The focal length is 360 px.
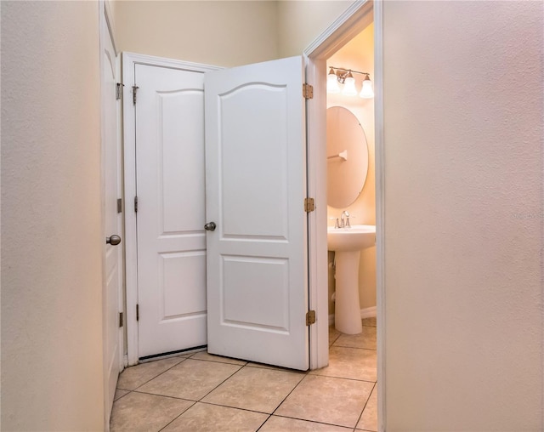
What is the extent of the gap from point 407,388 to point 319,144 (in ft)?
4.88

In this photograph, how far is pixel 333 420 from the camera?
5.58 feet

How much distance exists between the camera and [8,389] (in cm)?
61

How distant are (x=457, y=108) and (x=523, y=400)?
32.6 inches

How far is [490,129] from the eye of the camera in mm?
988

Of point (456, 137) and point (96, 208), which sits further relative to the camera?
point (96, 208)

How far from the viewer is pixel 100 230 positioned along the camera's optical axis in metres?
1.50

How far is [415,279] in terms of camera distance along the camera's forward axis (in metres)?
1.31

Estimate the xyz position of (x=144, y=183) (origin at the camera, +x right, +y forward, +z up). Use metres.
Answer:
(-0.89, 2.49, 0.23)

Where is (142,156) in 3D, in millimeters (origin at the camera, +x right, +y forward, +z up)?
(-901, 2479, 416)

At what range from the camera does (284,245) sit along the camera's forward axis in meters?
2.31

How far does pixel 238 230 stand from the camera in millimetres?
2461

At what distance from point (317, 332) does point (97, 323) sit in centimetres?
137

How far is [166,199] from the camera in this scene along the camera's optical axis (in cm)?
255

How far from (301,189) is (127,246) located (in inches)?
48.8

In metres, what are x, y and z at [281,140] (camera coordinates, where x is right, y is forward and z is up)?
(0.06, 2.31, 0.49)

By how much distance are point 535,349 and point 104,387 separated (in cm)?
158

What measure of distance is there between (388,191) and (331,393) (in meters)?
1.20

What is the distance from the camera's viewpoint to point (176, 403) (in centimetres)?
189

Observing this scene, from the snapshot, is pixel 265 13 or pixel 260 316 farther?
pixel 265 13

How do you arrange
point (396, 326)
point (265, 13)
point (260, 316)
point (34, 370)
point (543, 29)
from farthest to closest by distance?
point (265, 13) → point (260, 316) → point (396, 326) → point (543, 29) → point (34, 370)

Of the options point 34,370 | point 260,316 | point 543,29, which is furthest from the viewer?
point 260,316

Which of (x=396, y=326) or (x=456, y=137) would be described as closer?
(x=456, y=137)
